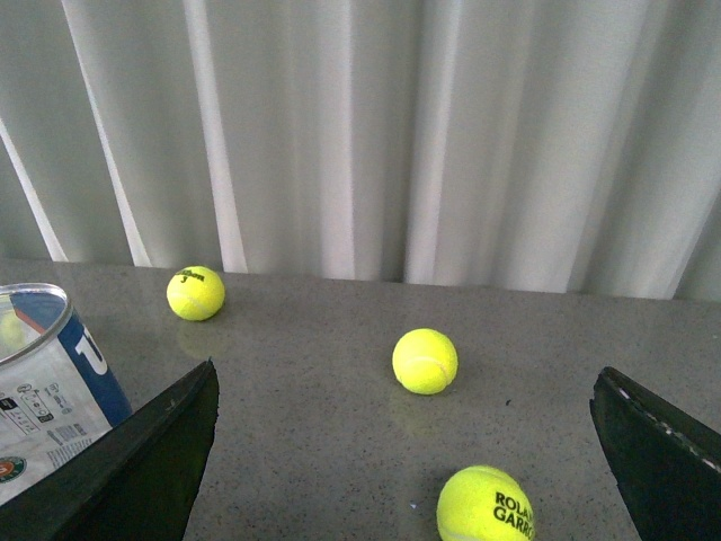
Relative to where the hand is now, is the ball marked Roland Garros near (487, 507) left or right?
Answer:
right
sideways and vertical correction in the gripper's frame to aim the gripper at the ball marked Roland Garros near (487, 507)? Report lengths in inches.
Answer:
3.0 right, 8.3 down
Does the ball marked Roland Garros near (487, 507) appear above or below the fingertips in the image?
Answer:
below
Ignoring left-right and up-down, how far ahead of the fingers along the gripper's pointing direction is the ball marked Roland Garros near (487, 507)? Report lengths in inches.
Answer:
4.1
